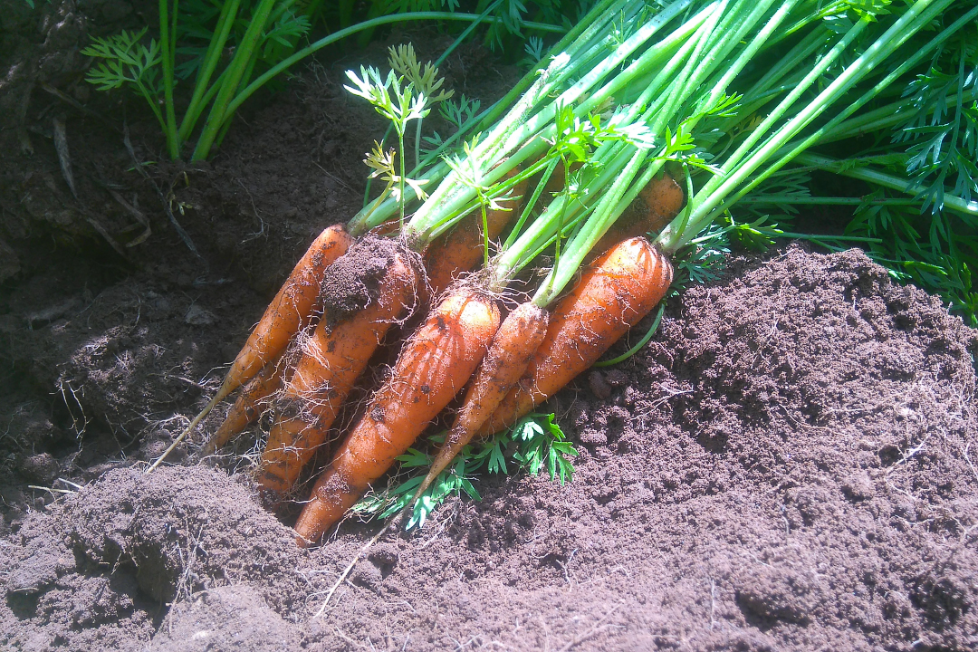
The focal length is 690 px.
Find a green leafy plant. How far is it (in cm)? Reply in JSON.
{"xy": [473, 460], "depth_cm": 34.4}
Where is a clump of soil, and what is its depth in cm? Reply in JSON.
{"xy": [356, 277], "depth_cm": 32.2}
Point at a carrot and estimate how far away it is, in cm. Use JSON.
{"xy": [403, 406], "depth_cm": 33.7}
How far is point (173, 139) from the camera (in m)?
0.370
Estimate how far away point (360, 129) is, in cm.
38.8
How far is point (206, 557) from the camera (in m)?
0.301
